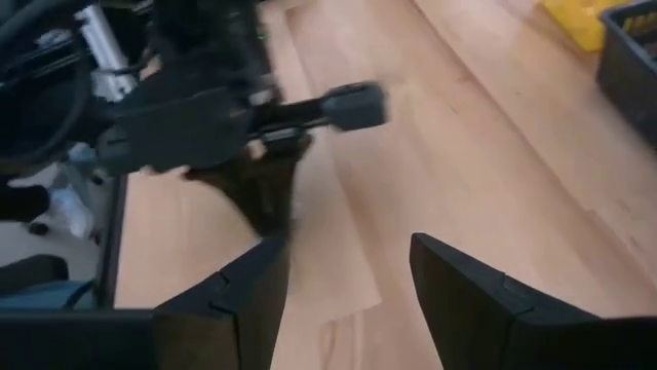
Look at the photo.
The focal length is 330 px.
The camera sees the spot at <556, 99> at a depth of 9.9 inches.
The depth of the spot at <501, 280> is 2.8 inches.
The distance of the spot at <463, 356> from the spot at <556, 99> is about 9.9 inches.
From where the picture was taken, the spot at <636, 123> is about 8.5 inches away.
